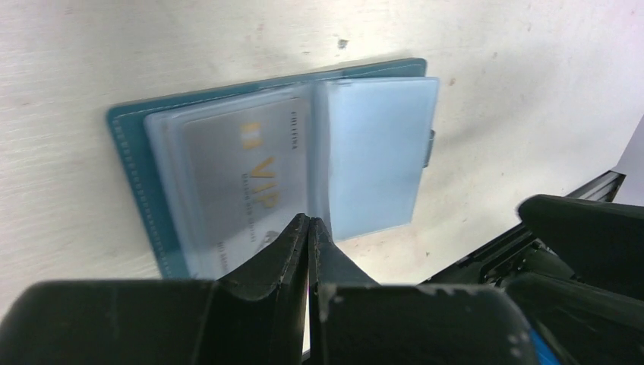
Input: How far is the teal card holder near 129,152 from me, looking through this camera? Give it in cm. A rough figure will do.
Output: about 12 cm
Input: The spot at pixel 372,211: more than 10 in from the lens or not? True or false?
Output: false
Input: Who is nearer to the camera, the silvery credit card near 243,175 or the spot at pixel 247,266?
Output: the spot at pixel 247,266
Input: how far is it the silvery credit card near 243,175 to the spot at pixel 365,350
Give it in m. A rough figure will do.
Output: about 0.13 m
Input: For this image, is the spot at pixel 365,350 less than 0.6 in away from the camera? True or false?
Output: false
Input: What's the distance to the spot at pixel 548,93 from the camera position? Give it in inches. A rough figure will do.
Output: about 12 in
